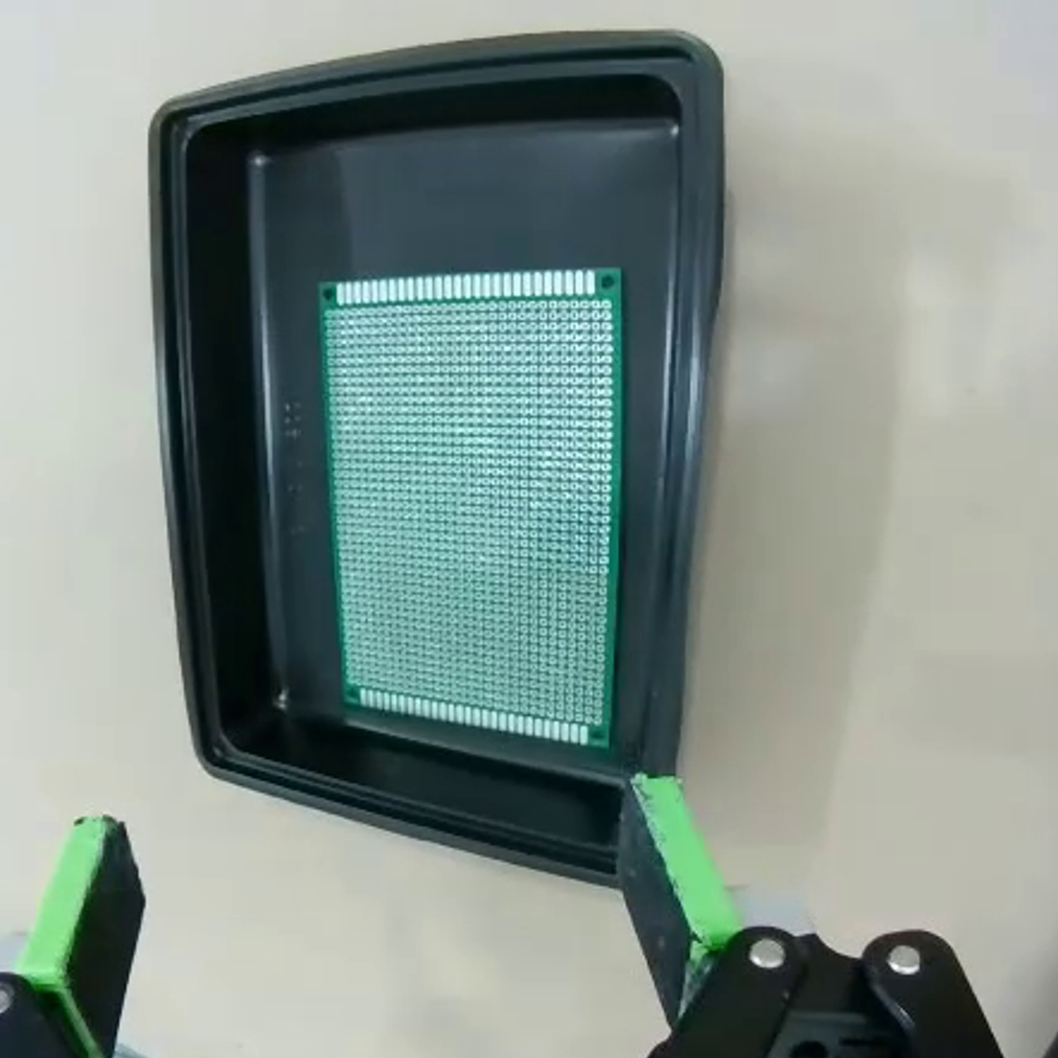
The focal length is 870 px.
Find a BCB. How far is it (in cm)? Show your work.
Location: (471, 495)
Endpoints: (470, 275), (470, 727)
Size in pixels = 727 - 275 = 452 px
Actual size ≈ 12.0 cm
Distance from the camera = focal length · actual size / size in pixels = 870 · 12.0 / 452 = 23.1 cm
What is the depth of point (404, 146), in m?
0.196
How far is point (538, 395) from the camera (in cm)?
20.1
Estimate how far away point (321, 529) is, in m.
0.239
